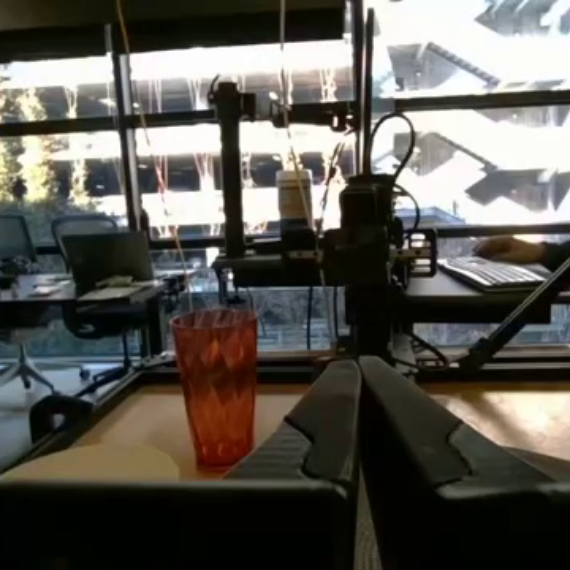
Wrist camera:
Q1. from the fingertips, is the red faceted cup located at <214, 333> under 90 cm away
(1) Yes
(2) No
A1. 1

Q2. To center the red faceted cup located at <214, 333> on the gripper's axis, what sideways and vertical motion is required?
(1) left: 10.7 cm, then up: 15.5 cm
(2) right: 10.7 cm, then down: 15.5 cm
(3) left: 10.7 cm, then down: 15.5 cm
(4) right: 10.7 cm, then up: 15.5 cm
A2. 3

